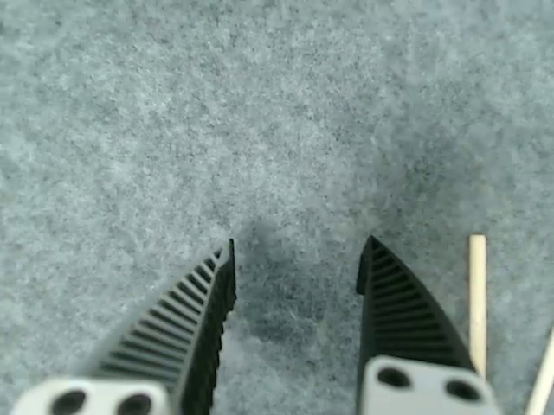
Estimate the camera's range to the spot at pixel [326, 15].
Options: 140 mm | 210 mm
140 mm
What's the depth of the spot at pixel [165, 141] in this frame?
Options: 208 mm | 137 mm | 316 mm
137 mm
Tell me how far it is between the spot at pixel [326, 15] and the spot at pixel [163, 260].
Options: 55 mm | 200 mm | 105 mm | 379 mm
105 mm
What is the depth value of the spot at pixel [163, 260]?
Options: 302 mm | 205 mm | 140 mm
140 mm
